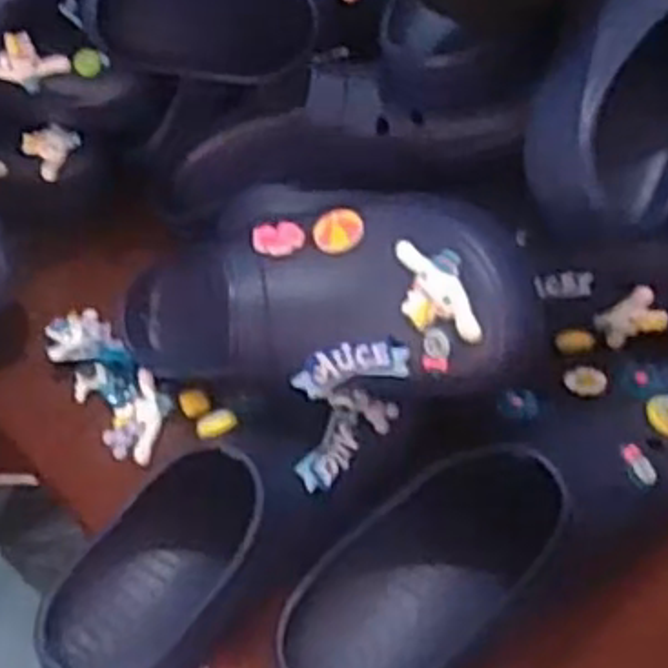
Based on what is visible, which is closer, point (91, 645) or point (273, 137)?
point (91, 645)

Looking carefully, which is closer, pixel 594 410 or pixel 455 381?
pixel 455 381

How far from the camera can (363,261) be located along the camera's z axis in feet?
1.877

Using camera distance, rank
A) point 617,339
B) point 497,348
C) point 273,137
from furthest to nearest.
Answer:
point 273,137 > point 617,339 > point 497,348

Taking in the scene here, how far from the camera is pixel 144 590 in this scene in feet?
1.999

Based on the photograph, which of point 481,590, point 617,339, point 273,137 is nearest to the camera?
point 481,590

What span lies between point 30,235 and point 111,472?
18.7 centimetres

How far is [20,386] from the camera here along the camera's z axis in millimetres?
697

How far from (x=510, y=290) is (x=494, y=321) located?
0.020m

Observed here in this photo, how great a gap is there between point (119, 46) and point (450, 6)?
213mm

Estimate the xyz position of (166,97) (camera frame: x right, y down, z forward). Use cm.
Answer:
(-12.4, -17.6, 76.5)

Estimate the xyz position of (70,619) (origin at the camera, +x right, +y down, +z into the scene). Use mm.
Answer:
(-146, 157, 589)

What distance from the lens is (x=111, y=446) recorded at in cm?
67.8

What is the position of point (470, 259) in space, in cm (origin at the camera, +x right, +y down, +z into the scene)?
(7.0, -3.9, 55.2)

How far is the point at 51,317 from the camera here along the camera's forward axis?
2.399 ft

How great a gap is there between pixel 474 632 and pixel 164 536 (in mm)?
205

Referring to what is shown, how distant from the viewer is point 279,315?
1.869 feet

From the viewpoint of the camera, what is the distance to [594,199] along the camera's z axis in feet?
1.829

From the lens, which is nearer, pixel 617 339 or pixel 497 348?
pixel 497 348

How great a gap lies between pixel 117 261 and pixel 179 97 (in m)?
0.131

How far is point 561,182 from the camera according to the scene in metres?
0.566

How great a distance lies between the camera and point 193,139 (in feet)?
2.564

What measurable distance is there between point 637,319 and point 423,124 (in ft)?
0.573
